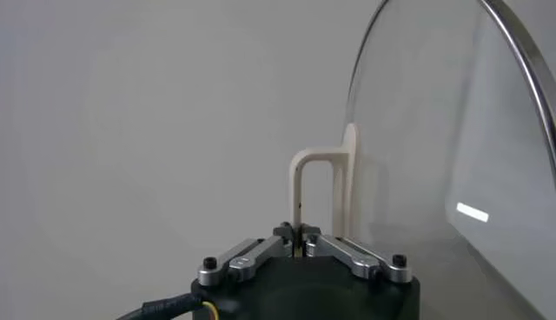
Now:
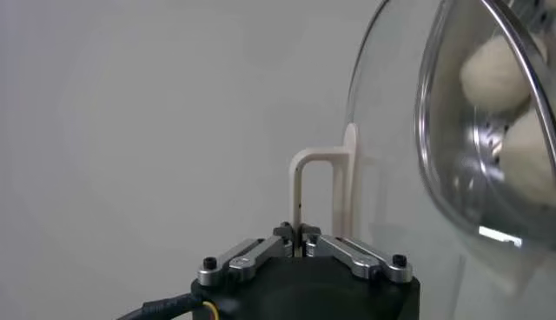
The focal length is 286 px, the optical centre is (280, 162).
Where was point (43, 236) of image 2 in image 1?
[47, 115]
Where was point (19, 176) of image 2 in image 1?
[14, 57]
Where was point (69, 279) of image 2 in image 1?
[76, 155]
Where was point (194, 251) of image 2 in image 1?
[183, 112]
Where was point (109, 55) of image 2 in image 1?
out of view
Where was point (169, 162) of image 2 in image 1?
[147, 19]
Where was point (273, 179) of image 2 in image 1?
[251, 21]
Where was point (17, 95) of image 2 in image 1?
out of view
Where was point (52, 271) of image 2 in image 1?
[60, 149]
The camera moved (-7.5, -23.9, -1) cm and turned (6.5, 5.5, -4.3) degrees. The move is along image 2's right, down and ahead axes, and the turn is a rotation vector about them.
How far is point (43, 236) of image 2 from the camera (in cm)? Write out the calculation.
In image 1: (47, 115)
Lens distortion: small
Without the rotation = (47, 115) rotated by (-6.5, -5.5, 4.3) degrees = (5, 126)
Disparity in y = 126 − 236 = -110 px
Pixels from centre = 126 − 162 = -36 px
Depth = (focal length × move down − pixels from centre × move ahead) / disparity = (286 × (-23.9) − (-36) × (-1)) / (-110) = (-6835.4 − 36) / (-110) = -6871.4 / (-110) = 62.5 cm
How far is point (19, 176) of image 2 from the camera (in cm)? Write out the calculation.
In image 1: (14, 57)
Lens distortion: small
Without the rotation = (14, 57) rotated by (-6.5, -5.5, 4.3) degrees = (-21, 63)
Disparity in y = 63 − 176 = -113 px
Pixels from centre = 63 − 162 = -99 px
Depth = (focal length × move down − pixels from centre × move ahead) / disparity = (286 × (-23.9) − (-99) × (-1)) / (-113) = (-6835.4 − 99) / (-113) = -6934.4 / (-113) = 61.4 cm
